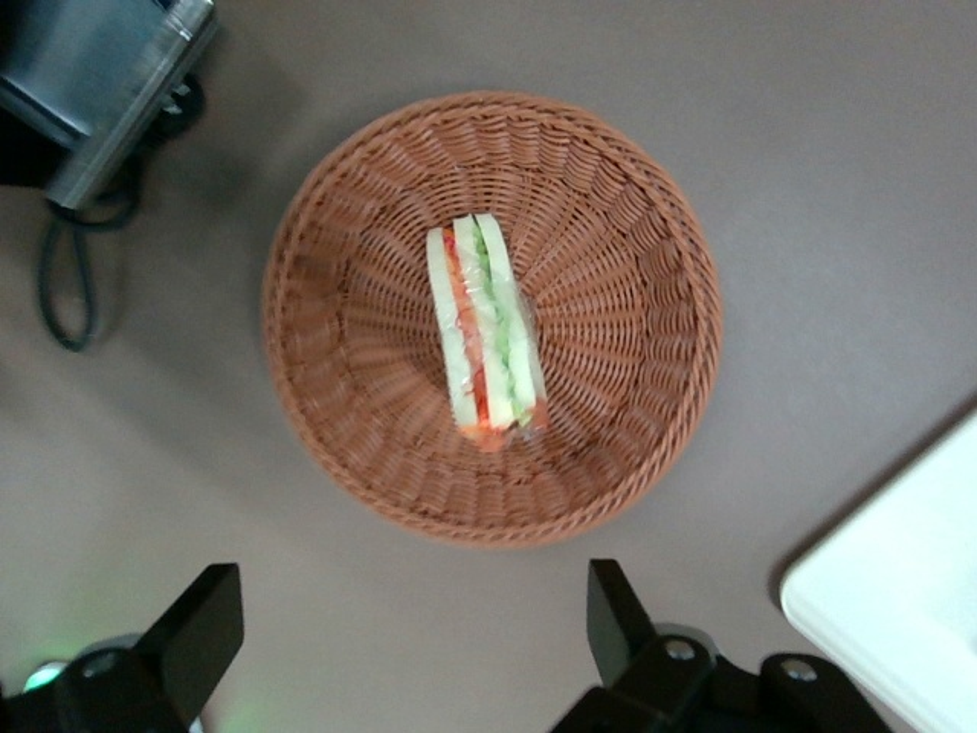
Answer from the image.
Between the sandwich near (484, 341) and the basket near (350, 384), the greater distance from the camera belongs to the basket.
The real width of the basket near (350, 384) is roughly 28.8cm.
